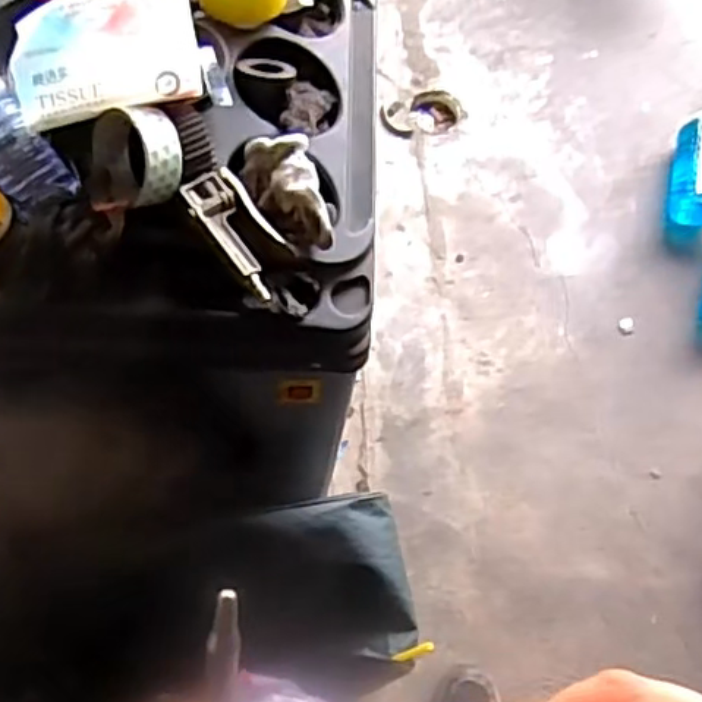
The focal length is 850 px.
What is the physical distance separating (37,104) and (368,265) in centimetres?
32.9

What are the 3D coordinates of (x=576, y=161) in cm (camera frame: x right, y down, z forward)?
(44.7, -37.4, 178.5)

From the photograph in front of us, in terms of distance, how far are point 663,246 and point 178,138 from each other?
119.3cm

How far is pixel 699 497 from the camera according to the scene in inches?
57.03

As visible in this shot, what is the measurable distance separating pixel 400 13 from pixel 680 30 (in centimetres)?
63.1

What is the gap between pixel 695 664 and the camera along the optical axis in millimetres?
1347

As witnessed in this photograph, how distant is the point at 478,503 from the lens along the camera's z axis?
4.761 feet

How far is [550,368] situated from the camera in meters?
1.572

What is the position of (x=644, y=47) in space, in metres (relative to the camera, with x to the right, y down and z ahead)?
(0.639, -0.663, 1.994)

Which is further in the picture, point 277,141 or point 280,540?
point 280,540

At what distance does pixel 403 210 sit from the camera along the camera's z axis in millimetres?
1676

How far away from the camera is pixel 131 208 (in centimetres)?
73.5

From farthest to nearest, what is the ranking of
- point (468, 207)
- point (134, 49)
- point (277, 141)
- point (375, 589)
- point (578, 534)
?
point (468, 207) → point (578, 534) → point (375, 589) → point (277, 141) → point (134, 49)

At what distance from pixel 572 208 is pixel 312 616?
107.7cm

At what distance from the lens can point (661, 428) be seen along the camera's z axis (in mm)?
1510

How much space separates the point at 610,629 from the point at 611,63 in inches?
48.29

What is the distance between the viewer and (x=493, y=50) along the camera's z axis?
1.930m

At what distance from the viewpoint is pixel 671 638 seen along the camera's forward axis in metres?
1.367

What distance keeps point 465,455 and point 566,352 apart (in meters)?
0.278

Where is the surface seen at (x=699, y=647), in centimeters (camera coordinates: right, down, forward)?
(54.5, 46.8, 135.9)

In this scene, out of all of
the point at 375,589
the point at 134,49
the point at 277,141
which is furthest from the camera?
the point at 375,589

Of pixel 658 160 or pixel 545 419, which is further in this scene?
pixel 658 160

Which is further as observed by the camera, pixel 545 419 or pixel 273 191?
pixel 545 419
